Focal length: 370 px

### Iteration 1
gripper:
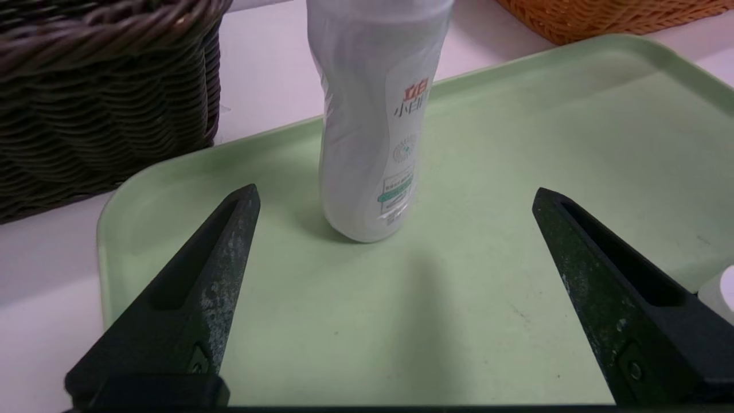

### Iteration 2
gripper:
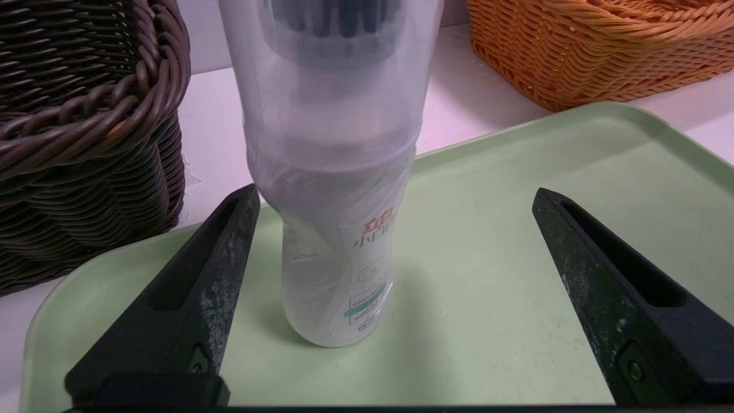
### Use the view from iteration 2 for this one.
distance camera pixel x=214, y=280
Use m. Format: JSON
{"result_m": 0.084}

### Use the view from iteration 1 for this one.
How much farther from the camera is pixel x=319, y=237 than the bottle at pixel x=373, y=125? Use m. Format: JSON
{"result_m": 0.067}

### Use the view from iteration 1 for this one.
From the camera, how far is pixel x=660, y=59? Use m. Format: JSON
{"result_m": 0.272}

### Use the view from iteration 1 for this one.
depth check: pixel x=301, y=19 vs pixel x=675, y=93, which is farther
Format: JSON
{"result": "pixel x=301, y=19"}

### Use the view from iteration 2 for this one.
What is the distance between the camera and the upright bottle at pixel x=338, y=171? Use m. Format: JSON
{"result_m": 0.074}

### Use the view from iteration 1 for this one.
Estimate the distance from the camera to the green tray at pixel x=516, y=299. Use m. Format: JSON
{"result_m": 0.168}

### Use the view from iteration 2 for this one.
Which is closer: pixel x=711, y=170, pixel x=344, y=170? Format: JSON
{"result": "pixel x=344, y=170"}

